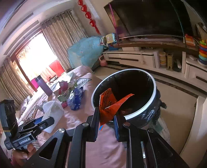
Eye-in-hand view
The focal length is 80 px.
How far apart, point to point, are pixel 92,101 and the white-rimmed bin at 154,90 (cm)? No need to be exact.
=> 18
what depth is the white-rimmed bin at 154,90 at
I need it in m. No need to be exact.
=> 0.17
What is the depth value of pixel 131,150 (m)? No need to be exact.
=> 0.04
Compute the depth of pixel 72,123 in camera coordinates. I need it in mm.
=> 238
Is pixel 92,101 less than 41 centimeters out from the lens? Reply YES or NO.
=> YES.
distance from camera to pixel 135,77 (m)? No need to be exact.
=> 0.28
